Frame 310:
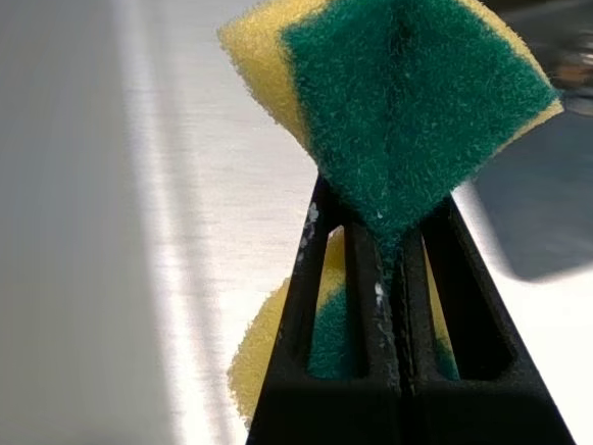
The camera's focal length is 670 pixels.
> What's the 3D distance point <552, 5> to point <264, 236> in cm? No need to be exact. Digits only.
54
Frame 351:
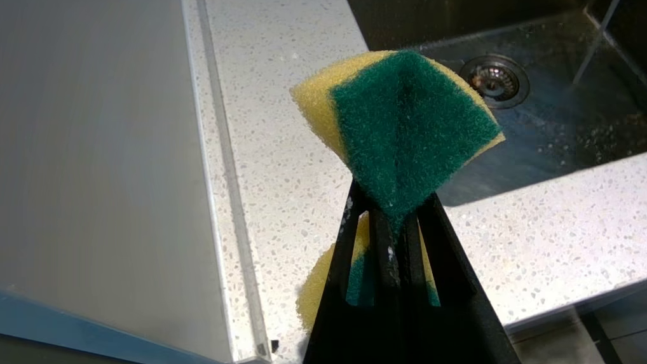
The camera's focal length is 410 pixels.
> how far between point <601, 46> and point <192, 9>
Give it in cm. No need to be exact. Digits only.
69
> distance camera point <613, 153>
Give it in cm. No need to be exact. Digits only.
60
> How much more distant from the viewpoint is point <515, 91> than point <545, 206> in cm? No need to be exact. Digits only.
35
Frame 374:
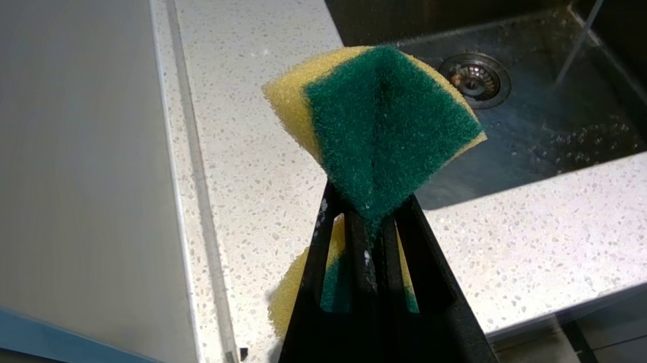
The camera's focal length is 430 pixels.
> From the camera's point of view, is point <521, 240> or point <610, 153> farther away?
point <610, 153>
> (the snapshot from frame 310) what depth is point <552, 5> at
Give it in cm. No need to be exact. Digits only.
74
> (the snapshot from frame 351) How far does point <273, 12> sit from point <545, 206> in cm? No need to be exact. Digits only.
33
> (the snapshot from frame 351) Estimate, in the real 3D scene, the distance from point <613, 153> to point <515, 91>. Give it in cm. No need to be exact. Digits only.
18
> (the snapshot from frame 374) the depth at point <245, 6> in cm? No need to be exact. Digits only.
43
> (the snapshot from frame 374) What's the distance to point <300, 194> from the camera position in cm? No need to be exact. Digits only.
34
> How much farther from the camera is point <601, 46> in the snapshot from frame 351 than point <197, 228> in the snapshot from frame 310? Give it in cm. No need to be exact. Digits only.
33
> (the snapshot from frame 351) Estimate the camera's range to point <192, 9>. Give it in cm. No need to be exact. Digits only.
43
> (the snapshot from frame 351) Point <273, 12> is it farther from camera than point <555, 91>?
no
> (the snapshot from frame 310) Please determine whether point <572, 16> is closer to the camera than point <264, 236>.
no
